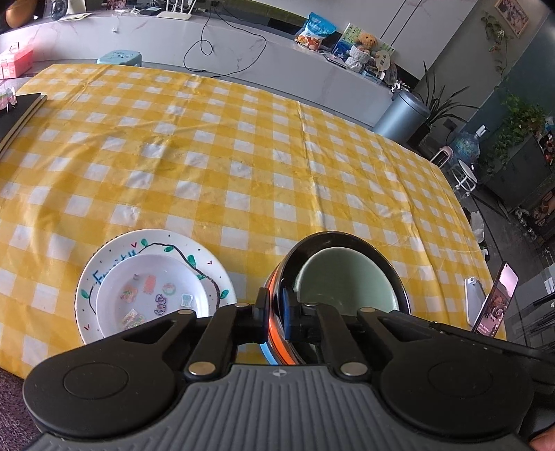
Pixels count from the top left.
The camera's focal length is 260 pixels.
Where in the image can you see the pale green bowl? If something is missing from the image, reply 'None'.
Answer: (343, 277)
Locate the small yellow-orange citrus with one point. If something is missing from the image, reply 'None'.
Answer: None
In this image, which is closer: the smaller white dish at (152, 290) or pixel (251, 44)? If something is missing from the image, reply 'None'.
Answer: The smaller white dish at (152, 290).
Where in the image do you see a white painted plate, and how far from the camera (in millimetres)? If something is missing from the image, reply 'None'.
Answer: (148, 243), 212 millimetres
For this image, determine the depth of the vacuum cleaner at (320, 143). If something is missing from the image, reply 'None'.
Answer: None
